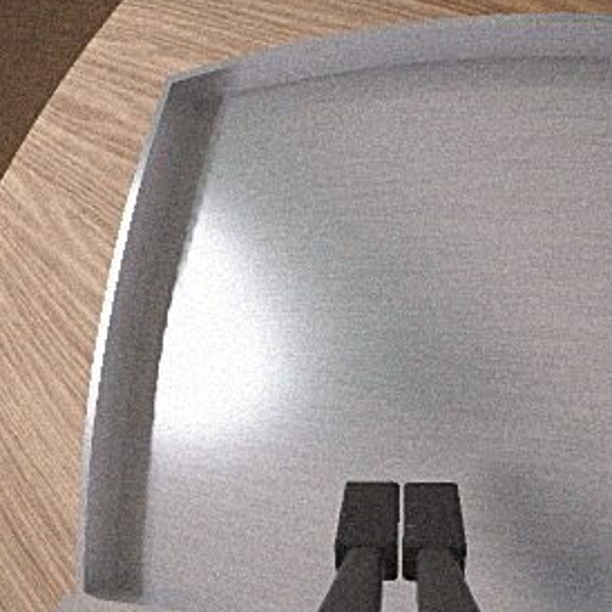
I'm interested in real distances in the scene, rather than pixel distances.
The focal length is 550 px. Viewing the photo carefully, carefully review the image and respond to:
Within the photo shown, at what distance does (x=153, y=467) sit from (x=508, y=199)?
18.6 centimetres

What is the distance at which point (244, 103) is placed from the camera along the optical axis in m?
0.27

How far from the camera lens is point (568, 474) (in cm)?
15.5

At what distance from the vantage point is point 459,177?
202 mm

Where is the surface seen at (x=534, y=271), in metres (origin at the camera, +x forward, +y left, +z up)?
(0.179, -0.078, 0.014)

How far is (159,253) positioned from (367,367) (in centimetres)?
12.6

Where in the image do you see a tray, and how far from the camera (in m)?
(517, 338), 0.175 m

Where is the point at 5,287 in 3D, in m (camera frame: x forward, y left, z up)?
(0.342, 0.206, 0.022)

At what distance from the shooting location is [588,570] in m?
0.14

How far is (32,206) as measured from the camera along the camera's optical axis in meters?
0.35

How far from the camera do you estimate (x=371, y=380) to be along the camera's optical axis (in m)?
0.20

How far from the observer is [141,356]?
0.835ft

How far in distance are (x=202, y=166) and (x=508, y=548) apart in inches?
8.67

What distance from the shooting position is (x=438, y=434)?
0.18 m
